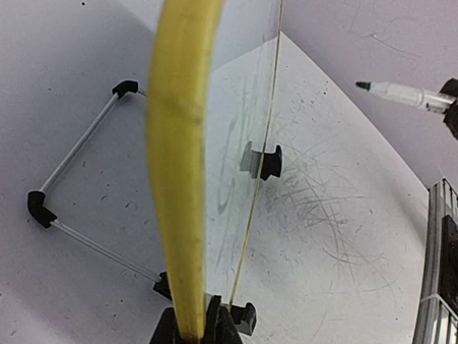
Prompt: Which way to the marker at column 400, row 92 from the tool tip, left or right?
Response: Pretty sure it's right.

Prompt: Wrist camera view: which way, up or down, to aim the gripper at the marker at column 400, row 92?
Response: That's a move up.

